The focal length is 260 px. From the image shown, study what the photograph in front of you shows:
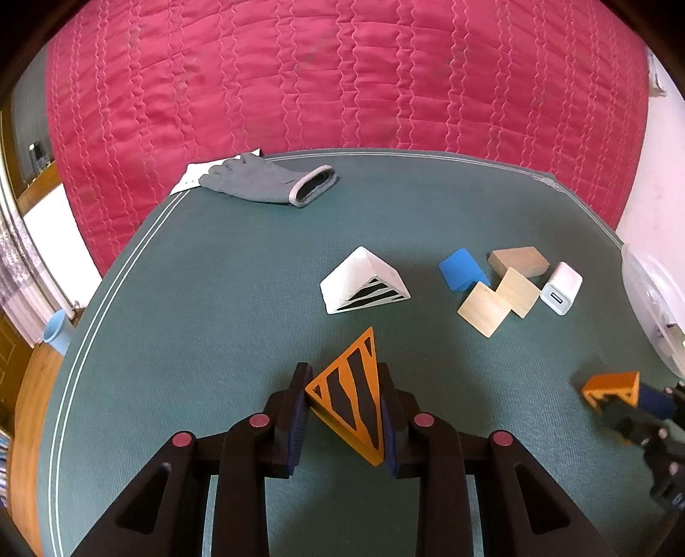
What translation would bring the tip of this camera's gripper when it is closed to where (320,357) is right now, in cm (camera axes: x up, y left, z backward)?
(0.1, 1.4, -2.2)

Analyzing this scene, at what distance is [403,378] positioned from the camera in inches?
5.61

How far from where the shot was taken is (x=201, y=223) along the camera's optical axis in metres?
0.262

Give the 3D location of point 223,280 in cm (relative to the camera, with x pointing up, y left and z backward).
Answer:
(1.6, 9.8, -19.8)

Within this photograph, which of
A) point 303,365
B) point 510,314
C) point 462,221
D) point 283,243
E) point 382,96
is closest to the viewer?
point 303,365

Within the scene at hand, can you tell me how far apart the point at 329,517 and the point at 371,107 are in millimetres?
522

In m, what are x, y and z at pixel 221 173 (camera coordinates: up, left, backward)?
(0.178, 0.172, -0.311)

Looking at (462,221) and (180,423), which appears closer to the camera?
(180,423)

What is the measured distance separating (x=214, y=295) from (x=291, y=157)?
12.34 inches

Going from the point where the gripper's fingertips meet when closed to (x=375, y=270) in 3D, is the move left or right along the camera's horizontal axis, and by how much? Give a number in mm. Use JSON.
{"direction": "right", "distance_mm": 19}

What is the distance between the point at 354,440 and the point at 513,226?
0.292m

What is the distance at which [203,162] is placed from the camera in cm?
40.1

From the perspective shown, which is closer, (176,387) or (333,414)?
(333,414)

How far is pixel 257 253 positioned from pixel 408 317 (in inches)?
5.48

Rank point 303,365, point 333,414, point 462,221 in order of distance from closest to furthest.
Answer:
point 333,414 < point 303,365 < point 462,221

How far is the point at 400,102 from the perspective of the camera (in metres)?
0.365

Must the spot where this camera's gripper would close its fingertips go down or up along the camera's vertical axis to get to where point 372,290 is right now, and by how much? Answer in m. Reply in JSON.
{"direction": "up", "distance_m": 0.041}

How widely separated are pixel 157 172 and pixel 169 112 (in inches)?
5.07

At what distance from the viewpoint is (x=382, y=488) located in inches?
4.02

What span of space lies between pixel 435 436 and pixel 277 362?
105 mm

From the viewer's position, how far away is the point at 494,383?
136 millimetres

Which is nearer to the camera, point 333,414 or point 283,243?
point 333,414

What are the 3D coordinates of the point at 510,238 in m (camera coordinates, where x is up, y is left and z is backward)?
(0.067, -0.180, -0.238)

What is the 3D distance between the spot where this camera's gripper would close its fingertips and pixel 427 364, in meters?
0.053

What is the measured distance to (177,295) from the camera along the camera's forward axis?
18.8 cm

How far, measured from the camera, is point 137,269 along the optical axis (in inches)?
8.39

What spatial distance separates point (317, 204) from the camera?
27.5 cm
